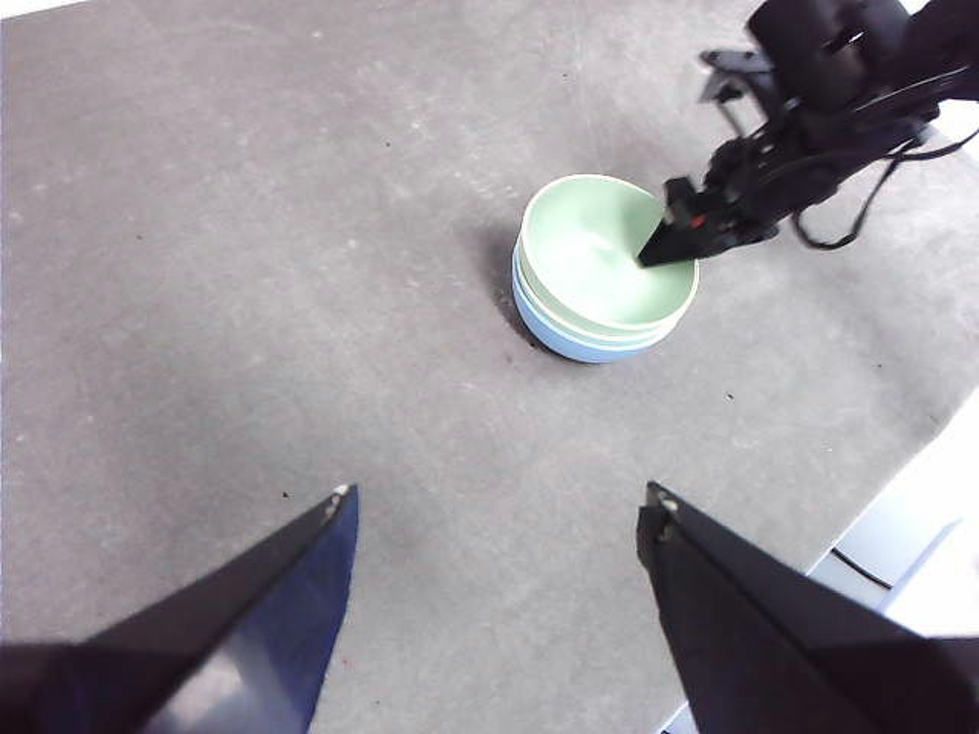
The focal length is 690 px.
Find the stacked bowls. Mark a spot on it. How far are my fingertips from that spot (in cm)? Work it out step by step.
Where the fingertips would meet: pixel (506, 534), depth ≈ 12.3 cm
Stacked bowls: pixel (589, 259), depth ≈ 59.1 cm
Ahead = object depth − fingertip depth = 59.1 − 12.3 = 46.8 cm
Right of the fingertips ≈ 7.5 cm
Down from the fingertips ≈ -12.2 cm
Total distance = √(ahead² + right² + down²) = √(46.8² + 7.5² + (-12.2)²) = 48.9 cm
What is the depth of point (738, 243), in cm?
50.7
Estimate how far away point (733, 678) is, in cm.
9.3
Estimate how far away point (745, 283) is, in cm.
64.6
